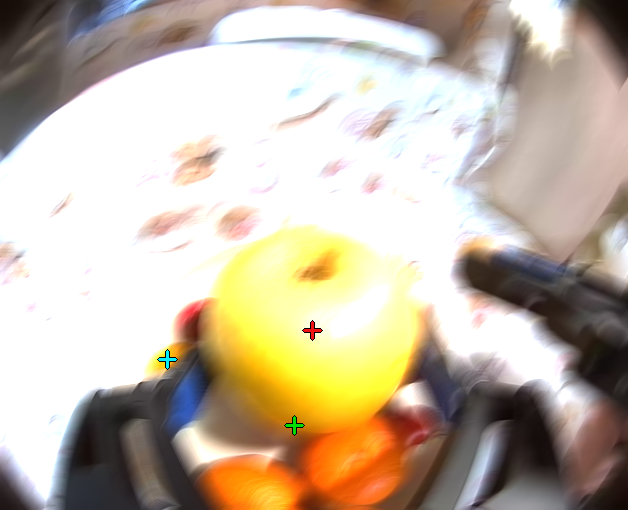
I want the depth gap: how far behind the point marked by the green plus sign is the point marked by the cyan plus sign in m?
Around 0.034 m.

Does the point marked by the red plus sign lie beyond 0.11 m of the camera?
No.

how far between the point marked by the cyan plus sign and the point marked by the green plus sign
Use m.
Around 0.078 m.

